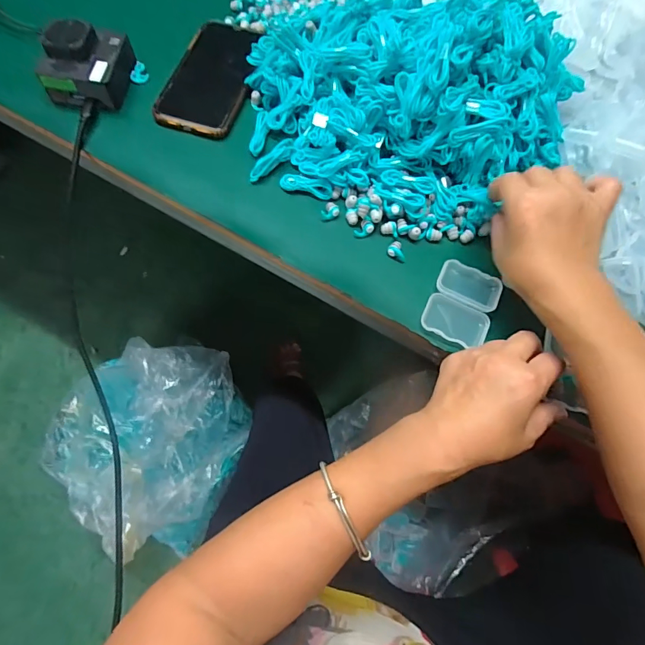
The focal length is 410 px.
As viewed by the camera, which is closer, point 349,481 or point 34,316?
point 349,481

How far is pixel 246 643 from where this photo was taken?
0.815 feet

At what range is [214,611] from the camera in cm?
24.0

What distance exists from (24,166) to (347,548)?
146.0cm

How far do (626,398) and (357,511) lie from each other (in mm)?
183

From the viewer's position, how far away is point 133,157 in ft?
1.328

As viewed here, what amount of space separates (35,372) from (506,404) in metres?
1.108

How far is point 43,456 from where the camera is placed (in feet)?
2.558

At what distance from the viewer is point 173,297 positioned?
1.153m

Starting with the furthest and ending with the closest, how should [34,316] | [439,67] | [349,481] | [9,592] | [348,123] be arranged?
[34,316] > [9,592] > [348,123] > [439,67] > [349,481]

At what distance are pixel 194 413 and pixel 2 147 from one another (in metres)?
1.073

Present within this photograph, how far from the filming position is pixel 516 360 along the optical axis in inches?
11.73

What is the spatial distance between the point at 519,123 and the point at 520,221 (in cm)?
13.5

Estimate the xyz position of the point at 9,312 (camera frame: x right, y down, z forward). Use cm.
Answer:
(-80.8, -2.5, 106.4)

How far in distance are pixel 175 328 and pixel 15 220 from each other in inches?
24.60

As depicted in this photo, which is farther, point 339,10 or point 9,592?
point 9,592

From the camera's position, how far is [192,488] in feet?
2.485

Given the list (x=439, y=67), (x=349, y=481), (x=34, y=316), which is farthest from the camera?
(x=34, y=316)

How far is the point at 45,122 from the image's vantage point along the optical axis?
1.353ft

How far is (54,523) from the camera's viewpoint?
0.872 metres

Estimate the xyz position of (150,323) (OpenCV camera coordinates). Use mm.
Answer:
(-463, 2, 1112)

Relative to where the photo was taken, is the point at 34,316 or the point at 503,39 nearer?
the point at 503,39

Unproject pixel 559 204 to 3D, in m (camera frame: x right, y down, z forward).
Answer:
(0.169, -0.084, 0.293)
